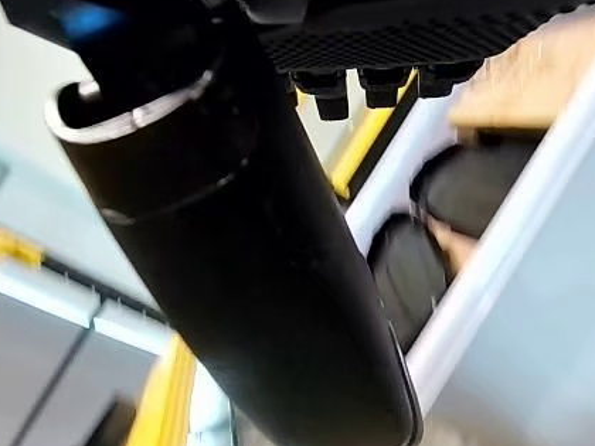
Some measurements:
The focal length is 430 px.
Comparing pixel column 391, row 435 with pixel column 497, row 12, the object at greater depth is pixel column 391, row 435.
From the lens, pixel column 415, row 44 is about 6.7 cm away.
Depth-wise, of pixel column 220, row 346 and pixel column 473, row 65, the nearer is pixel column 220, row 346.
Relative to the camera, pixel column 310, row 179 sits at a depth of 6.0 cm.
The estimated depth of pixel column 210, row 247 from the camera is 5.7 cm.
